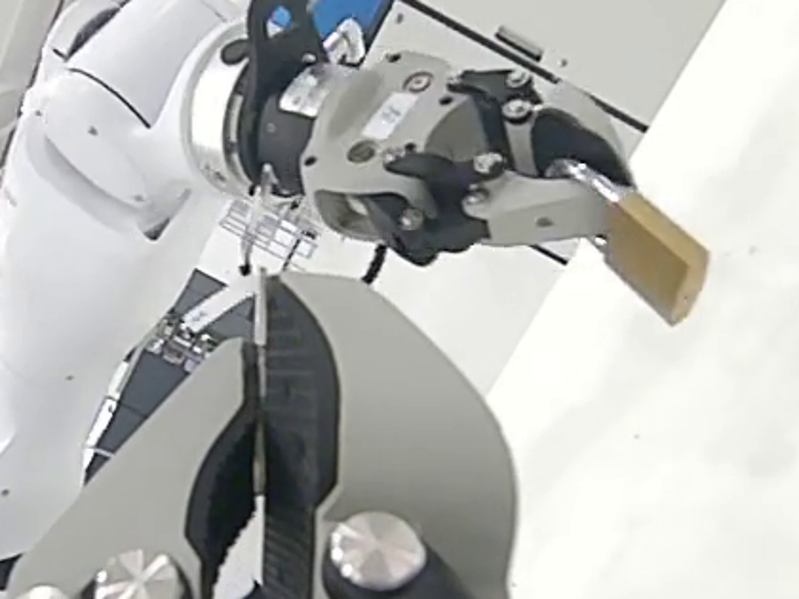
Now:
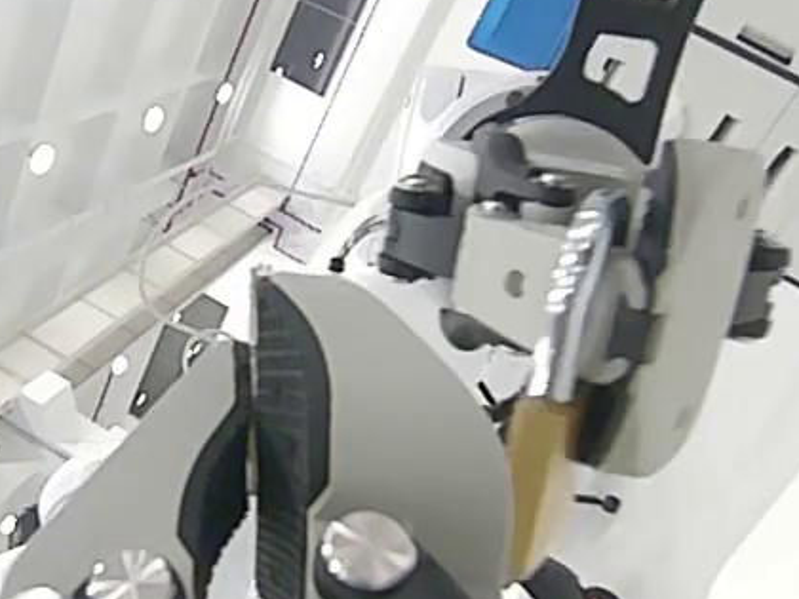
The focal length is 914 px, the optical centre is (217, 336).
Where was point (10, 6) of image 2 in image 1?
out of view
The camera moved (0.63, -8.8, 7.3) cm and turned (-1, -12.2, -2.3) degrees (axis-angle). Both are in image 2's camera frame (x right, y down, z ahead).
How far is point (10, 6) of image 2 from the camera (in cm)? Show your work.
Match in image 1: out of view, so can't triangulate
Depth ≈ 519.8 cm
